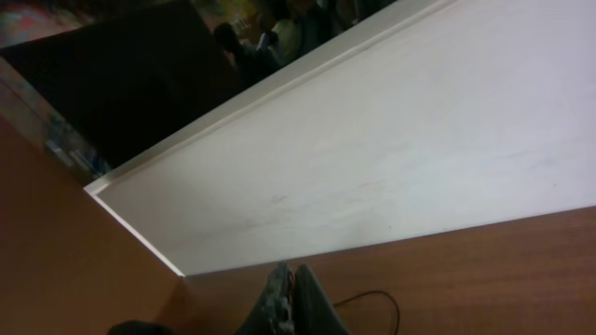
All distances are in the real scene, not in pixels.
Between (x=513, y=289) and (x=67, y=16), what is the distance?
10.292ft

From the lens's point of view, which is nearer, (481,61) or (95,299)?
(481,61)

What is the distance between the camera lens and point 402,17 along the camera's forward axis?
0.39m

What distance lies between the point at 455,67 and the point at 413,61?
0.05 metres

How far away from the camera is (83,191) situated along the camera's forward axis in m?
0.79

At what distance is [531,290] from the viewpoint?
1.319 ft

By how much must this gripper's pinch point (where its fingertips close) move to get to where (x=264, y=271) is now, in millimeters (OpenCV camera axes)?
(-78, 223, 655)

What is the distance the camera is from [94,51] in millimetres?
927

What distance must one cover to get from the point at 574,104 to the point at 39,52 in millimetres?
1143

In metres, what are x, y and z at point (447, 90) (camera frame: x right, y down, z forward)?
(0.210, -0.106, 0.415)

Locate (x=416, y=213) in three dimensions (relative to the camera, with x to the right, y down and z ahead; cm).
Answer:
(22.2, 8.4, 55.1)

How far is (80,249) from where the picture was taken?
0.74 meters

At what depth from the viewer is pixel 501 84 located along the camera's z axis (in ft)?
1.28

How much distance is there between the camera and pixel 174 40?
1.21 metres

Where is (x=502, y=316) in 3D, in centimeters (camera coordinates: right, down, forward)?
(27.4, 19.8, 39.6)

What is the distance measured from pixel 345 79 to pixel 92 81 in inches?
32.56

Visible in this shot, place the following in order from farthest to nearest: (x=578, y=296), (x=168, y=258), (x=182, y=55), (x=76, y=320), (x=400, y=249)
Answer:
(x=182, y=55)
(x=168, y=258)
(x=76, y=320)
(x=400, y=249)
(x=578, y=296)

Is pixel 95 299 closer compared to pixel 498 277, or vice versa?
pixel 498 277

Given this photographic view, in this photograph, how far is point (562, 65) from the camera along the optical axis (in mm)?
361

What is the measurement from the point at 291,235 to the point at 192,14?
1.14 metres

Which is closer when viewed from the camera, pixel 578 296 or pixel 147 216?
pixel 578 296

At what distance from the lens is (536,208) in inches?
18.82

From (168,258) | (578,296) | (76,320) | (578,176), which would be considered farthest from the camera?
(168,258)

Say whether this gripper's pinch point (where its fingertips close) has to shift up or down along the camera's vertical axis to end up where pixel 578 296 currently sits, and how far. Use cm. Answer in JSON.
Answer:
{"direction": "down", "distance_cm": 12.4}

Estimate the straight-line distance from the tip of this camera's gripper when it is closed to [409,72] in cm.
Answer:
39.4

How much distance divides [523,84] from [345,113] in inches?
9.20

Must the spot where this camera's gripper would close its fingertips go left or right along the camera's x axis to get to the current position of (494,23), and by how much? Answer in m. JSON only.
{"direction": "right", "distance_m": 0.238}
